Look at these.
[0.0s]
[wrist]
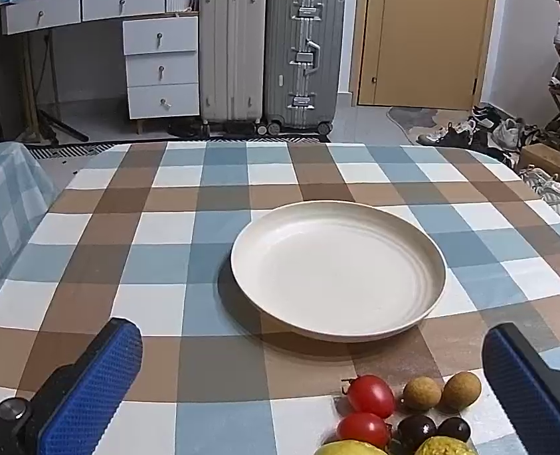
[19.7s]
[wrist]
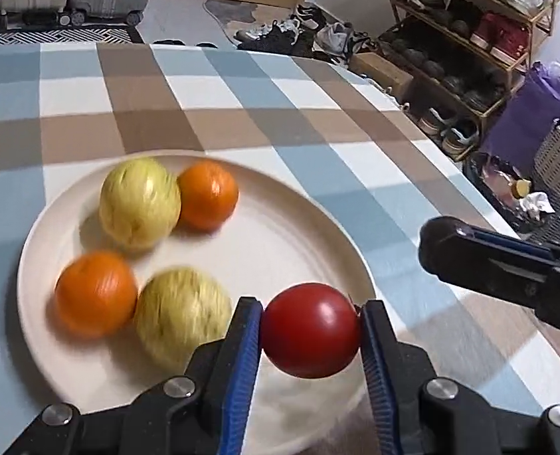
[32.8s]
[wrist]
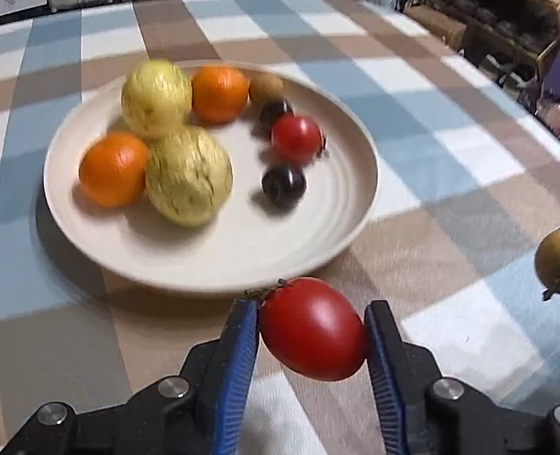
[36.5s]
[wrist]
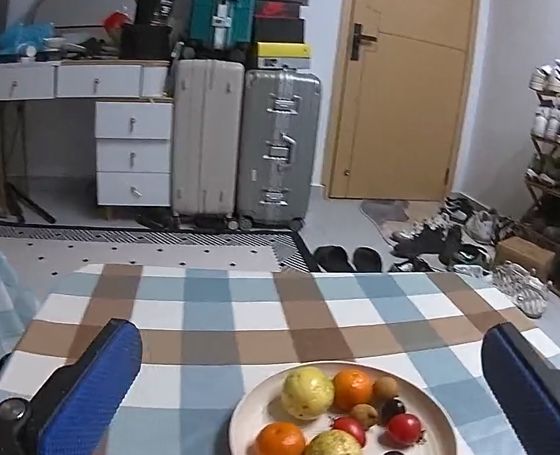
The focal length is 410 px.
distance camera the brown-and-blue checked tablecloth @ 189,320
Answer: 0.60 meters
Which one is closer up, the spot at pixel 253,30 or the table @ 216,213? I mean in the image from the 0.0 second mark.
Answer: the table @ 216,213
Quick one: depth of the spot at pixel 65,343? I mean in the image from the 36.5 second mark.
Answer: 0.50 meters
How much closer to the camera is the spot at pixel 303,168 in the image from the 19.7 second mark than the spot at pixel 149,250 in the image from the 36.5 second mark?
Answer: 1.55 meters
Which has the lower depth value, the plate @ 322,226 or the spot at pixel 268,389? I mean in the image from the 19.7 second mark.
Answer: the spot at pixel 268,389
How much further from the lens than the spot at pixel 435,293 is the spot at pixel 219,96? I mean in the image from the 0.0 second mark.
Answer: 1.83 meters
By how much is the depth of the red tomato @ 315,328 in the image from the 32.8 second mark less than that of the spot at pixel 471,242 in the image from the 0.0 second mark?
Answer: 0.40 meters
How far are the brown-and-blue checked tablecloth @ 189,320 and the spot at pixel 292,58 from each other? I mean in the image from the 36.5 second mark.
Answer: 2.04 meters
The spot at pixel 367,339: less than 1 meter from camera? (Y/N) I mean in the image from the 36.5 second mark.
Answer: Y
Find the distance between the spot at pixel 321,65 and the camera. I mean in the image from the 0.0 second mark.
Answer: 2.22 meters
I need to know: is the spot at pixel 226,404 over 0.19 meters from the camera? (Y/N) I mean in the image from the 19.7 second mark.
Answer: N
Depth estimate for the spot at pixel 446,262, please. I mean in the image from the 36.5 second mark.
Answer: 2.12 meters
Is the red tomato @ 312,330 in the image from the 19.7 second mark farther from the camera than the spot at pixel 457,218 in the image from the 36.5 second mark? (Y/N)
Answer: N
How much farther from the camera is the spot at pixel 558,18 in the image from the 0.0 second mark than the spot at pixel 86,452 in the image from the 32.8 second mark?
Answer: 2.07 meters
